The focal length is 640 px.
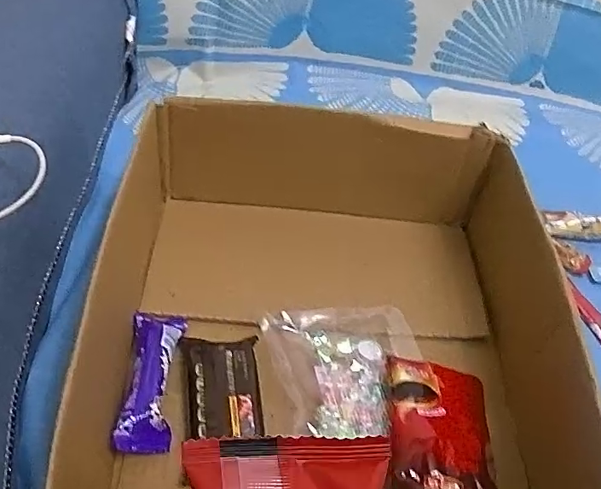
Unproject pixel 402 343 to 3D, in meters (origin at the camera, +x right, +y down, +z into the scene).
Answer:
(0.073, 0.069, 0.445)

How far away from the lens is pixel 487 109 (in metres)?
0.749

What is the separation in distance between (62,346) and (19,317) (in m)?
0.062

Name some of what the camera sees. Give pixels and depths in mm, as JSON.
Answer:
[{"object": "open brown cardboard box", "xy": [557, 340], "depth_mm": 367}, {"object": "purple wrapped candy bar", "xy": [147, 387], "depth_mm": 370}, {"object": "dark red pouch", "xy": [442, 438], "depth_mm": 378}, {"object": "dark brown chocolate bar", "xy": [224, 391], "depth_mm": 388}]

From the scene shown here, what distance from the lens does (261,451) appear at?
15.1 cm

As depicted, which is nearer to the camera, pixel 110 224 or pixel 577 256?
pixel 110 224

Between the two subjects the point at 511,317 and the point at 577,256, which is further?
the point at 577,256

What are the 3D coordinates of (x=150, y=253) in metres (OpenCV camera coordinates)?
(-0.117, 0.005, 0.487)

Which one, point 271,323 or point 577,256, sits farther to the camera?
point 577,256

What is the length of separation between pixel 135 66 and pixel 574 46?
539 millimetres

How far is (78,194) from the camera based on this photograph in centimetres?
52.0

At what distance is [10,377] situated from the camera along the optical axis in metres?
0.370

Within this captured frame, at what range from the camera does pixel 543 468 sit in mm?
353

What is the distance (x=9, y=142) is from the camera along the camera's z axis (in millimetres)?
404

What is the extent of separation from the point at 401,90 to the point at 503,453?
493mm

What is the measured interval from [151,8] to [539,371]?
57.1cm

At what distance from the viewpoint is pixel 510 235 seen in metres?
0.458

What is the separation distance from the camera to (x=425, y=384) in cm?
40.9
